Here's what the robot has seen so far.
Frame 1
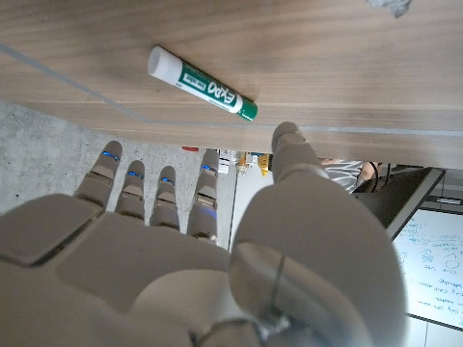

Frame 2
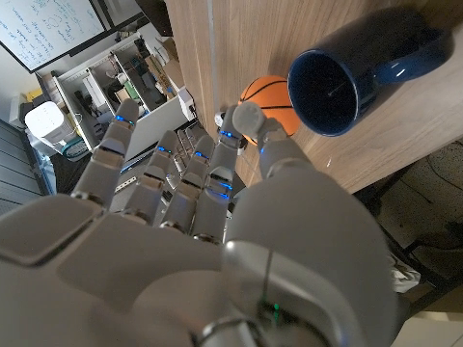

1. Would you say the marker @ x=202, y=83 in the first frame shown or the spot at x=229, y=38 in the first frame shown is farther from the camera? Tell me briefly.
I think the marker @ x=202, y=83 in the first frame shown.
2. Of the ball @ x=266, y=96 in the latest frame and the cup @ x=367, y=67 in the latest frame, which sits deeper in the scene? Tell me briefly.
The ball, by depth.
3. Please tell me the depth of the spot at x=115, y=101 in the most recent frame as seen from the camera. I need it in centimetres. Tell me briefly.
It's about 209.7 cm away.
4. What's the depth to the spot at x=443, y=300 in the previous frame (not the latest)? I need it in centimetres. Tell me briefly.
Close to 167.8 cm.
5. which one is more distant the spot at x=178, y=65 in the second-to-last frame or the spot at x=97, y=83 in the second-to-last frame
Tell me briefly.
That would be the spot at x=97, y=83 in the second-to-last frame.
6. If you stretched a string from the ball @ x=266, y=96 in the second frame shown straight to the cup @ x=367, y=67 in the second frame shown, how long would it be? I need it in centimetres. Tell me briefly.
Around 17.8 cm, point to point.
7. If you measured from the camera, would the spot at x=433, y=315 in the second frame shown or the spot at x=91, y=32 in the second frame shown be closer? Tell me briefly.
That would be the spot at x=433, y=315 in the second frame shown.
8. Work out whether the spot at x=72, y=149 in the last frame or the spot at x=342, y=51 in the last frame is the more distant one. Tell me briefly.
The farther one is the spot at x=72, y=149 in the last frame.
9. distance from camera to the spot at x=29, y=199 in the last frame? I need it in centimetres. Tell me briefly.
The depth is 184.5 cm.
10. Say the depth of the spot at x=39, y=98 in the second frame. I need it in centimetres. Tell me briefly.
192.4 cm, roughly.
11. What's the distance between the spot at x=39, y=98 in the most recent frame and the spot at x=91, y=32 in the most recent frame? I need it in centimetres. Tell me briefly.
Around 81.1 cm.
